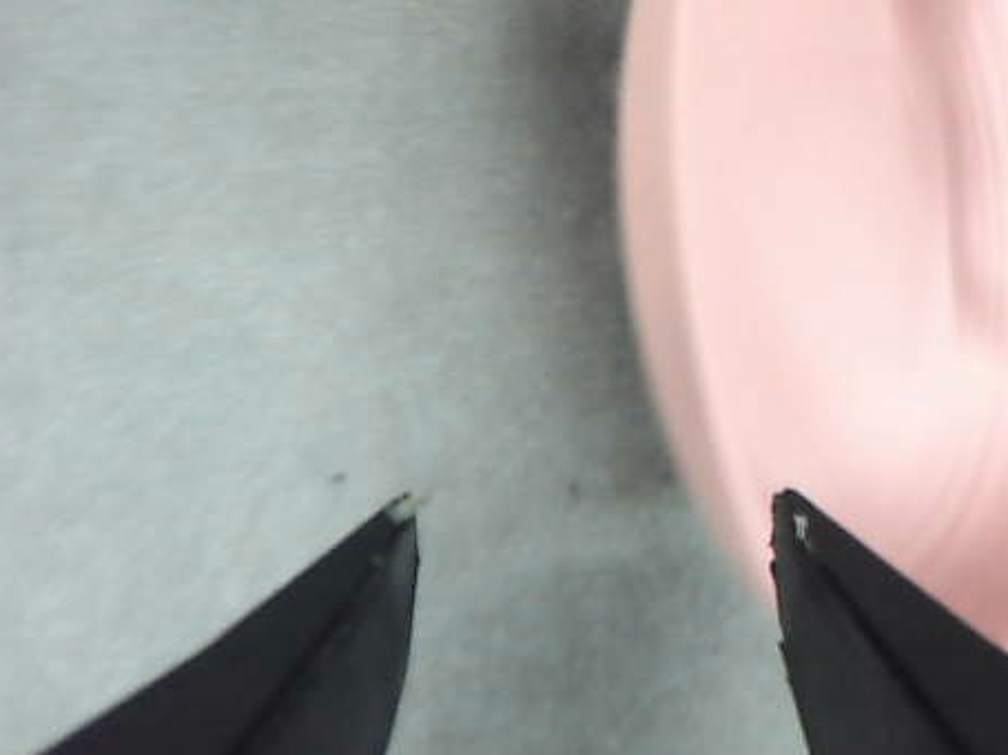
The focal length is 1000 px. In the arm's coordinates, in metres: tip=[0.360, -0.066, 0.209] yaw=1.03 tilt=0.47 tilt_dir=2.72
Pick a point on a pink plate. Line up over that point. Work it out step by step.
Pink plate: at (862, 249)
Going straight down, the gripper lands at: (640, 445)
Offset right in the image ≈ 0.059 m
Offset up in the image ≈ 0.053 m
Image right, in the arm's axes = (cos(yaw), sin(yaw)) = (cos(1.03), sin(1.03)) = (0.515, 0.857)
Image up, in the arm's axes = (-sin(yaw), cos(yaw)) = (-0.857, 0.515)
Move = offset right × image right + offset up × image up = 0.059 × (0.515, 0.857) + 0.053 × (-0.857, 0.515) = (-0.015, 0.078) m
New position = tip + move = (0.360, -0.066) + (-0.015, 0.078) = (0.345, 0.012) m
Distance to move = √((-0.015)² + 0.078²) = 0.079 m
Lined up before moving (within 0.02 m)? 0.079 ≥ 0.02, so no
